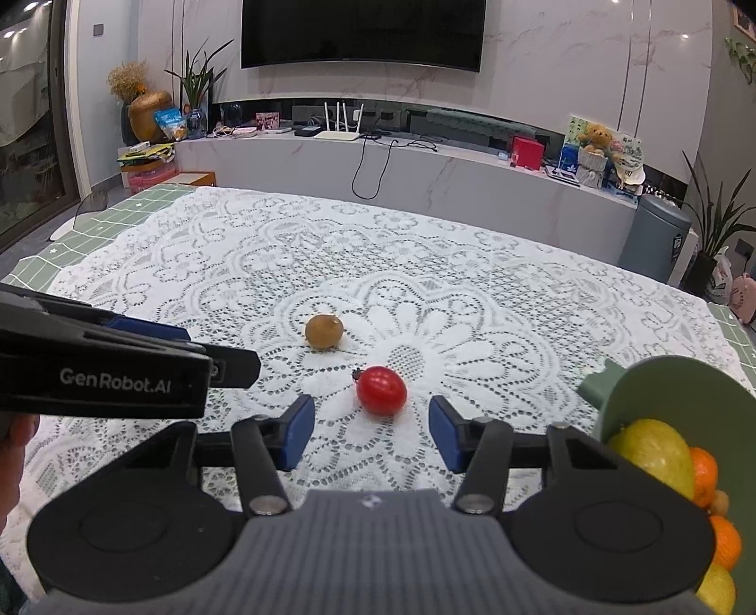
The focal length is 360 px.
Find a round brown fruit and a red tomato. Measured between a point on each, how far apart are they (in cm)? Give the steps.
Round brown fruit: pixel (324, 330), depth ≈ 25.6 cm
Red tomato: pixel (382, 390), depth ≈ 20.9 cm
Difference across the image ≈ 5.3 cm
Depth difference = 25.6 - 20.9 = 4.7 cm
Total distance = √(difference across the image² + depth difference²) = √(5.3² + 4.7²) = 7.1 cm
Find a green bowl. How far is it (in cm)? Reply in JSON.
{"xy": [671, 393], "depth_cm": 15.7}
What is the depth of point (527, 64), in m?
1.176
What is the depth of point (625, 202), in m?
1.185
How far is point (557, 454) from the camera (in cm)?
6.8
